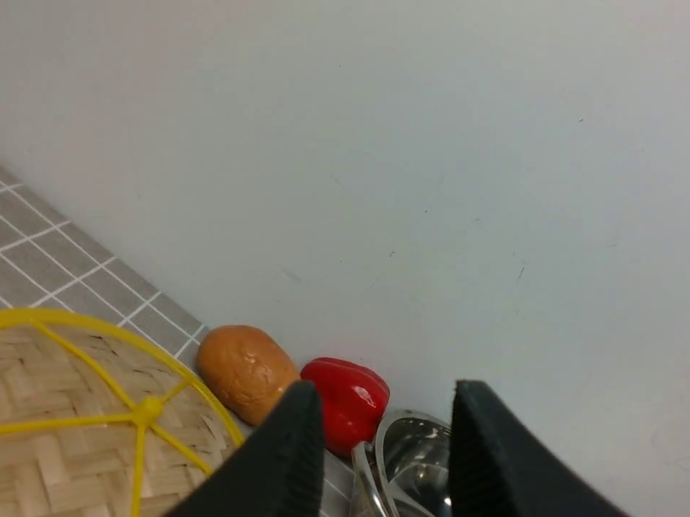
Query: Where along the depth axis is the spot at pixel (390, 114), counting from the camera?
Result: About 51.3 cm from the camera.
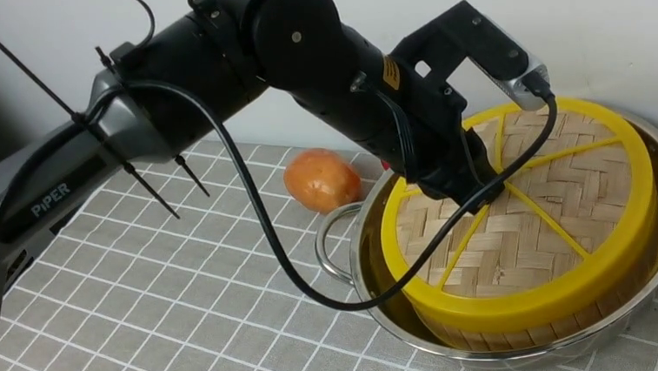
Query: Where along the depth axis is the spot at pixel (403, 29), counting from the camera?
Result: About 72.6 cm from the camera.
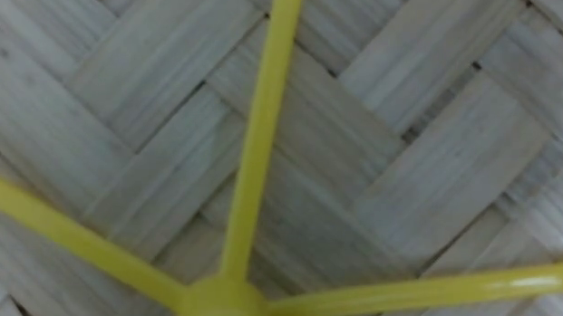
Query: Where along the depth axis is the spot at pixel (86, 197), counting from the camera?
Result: About 12.0 cm from the camera.
